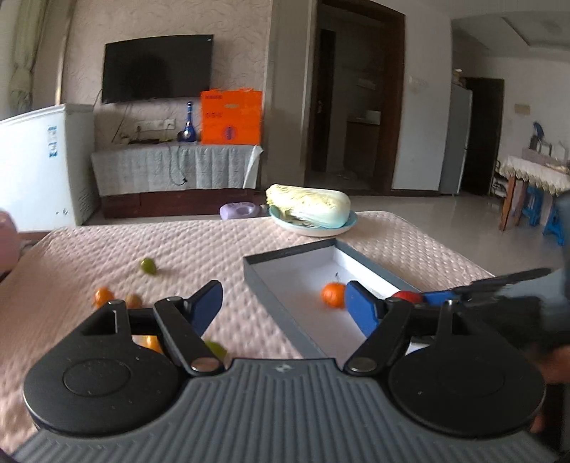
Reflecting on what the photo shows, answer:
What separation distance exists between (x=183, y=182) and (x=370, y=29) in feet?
11.371

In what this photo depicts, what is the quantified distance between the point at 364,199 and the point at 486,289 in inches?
100.96

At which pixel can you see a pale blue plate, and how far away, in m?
(314,230), 0.528 m

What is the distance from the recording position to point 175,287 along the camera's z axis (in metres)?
0.365

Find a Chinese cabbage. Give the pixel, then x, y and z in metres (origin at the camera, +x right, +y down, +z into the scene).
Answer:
[308, 207], at (0.052, -0.036, 0.576)

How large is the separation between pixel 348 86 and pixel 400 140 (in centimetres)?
134.1

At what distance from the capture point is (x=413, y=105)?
94.42 inches

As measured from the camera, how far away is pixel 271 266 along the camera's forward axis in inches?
15.85

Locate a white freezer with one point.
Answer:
[39, 160]

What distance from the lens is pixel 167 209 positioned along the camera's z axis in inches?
69.17

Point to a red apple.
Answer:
[406, 296]

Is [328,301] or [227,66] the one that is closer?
[328,301]

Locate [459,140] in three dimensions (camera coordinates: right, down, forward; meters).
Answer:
(2.264, -1.071, 2.784)

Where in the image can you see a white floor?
(299, 288)

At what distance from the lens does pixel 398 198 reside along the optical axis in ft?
9.111

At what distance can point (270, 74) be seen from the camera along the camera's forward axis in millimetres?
1958

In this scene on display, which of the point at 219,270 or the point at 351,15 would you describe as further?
the point at 351,15

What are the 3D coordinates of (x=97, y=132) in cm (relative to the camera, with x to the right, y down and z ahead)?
(-156.9, -76.2, 172.8)

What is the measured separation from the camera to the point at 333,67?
3.133 m

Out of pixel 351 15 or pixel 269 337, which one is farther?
pixel 351 15

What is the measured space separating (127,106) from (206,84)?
695 mm

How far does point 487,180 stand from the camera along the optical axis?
3.245 metres
